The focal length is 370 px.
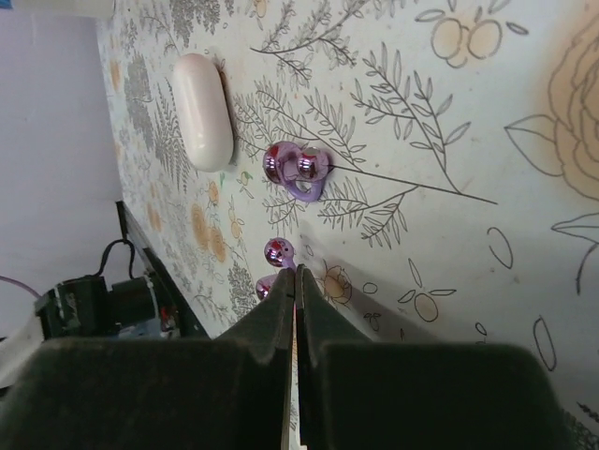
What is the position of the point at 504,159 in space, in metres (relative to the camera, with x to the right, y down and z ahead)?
(0.048, -0.016, 0.087)

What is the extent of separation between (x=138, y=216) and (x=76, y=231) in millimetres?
225

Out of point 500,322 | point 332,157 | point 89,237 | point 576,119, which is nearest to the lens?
point 576,119

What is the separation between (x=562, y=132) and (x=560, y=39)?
18 mm

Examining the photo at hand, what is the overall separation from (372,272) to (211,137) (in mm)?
120

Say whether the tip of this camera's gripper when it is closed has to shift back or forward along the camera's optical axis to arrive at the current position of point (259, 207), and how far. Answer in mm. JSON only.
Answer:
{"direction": "forward", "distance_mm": 55}

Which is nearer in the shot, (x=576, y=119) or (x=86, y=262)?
(x=576, y=119)

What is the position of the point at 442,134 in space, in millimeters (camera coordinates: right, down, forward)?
(39, -26, 99)

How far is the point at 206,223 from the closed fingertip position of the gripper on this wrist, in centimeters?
16.2

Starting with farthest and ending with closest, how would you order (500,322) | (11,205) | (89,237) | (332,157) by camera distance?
1. (89,237)
2. (11,205)
3. (332,157)
4. (500,322)

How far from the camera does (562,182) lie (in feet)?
0.254

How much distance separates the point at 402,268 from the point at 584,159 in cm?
6.0

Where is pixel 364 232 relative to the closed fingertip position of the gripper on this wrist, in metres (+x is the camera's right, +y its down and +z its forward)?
(0.025, -0.018, -0.015)

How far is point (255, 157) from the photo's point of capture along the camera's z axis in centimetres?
19.7

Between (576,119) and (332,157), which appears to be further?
(332,157)

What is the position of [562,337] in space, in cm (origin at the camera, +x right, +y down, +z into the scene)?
(6.0, 2.5, 8.3)

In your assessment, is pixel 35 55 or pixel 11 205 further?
pixel 11 205

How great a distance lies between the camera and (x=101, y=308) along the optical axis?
0.462 m

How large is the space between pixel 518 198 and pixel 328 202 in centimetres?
7.6

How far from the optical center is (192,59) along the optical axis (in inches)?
7.98

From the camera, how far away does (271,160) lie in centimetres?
14.9

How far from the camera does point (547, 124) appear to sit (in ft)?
0.254

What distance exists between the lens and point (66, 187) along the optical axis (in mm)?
689

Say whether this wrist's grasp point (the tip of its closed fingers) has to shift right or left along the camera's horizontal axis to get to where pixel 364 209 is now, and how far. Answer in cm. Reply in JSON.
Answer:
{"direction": "right", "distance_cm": 2.5}

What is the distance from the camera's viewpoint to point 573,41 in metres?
0.071

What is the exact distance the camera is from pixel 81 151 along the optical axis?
681 millimetres

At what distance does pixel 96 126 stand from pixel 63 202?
0.521 feet
